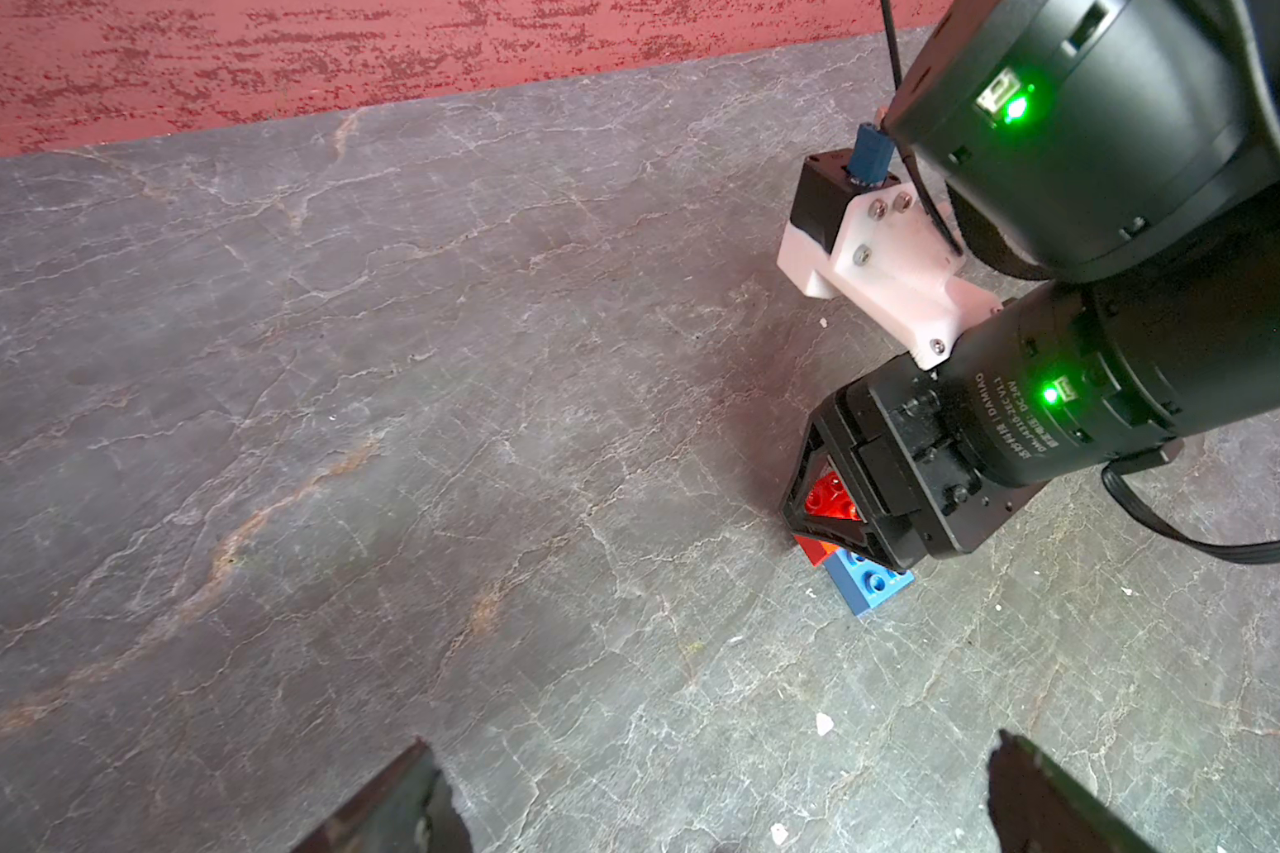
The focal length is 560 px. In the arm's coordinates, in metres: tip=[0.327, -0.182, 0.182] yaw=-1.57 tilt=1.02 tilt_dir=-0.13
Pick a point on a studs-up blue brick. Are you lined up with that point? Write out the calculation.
Studs-up blue brick: pixel (863, 582)
Spot straight below the gripper: (635, 790)
Error right in the picture ~ 0.109 m
Error up in the picture ~ 0.087 m
Picture right, in the arm's axes = (cos(yaw), sin(yaw)) = (cos(-1.57), sin(-1.57)) = (0.001, -1.000)
Picture up, in the arm's axes = (-sin(yaw), cos(yaw)) = (1.000, 0.001)
Move = error right * picture right + error up * picture up = 0.109 * (0.001, -1.000) + 0.087 * (1.000, 0.001) = (0.087, -0.109) m
Goal = tip + move = (0.327, -0.182) + (0.087, -0.109) = (0.414, -0.291) m
Length of the move = sqrt(0.087**2 + (-0.109)**2) = 0.139 m
Lined up (within 0.02 m)? 0.139 >= 0.02, so no
